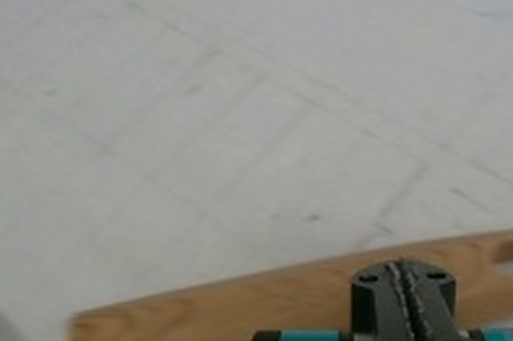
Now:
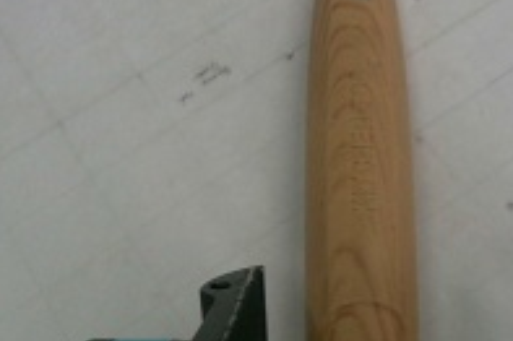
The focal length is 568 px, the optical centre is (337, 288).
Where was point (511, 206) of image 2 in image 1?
[49, 91]
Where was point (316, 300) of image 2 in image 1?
moved
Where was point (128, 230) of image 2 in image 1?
out of view
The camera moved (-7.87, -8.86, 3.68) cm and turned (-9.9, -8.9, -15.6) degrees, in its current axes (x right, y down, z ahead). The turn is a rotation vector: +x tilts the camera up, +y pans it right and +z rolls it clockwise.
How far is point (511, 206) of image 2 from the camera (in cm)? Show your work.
Match in image 1: (49, 91)
Lens distortion: small
Corrected for the turn = (49, 91) rotated by (9.9, 8.9, 15.6) degrees = (209, -73)
Parallax in x = 209 - 511 = -302 px
Pixels from centre = 209 - 337 = -128 px
Depth = (focal length * move right - pixels from centre * move ahead) / parallax = (568 * (-7.87) - (-128) * 3.68) / (-302) = (-4470.16 - (-471.04)) / (-302) = -3999.12 / (-302) = 13.2 cm
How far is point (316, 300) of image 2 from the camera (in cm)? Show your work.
Match in image 1: it moved, so can't triangulate
Depth ~ 10.5 cm
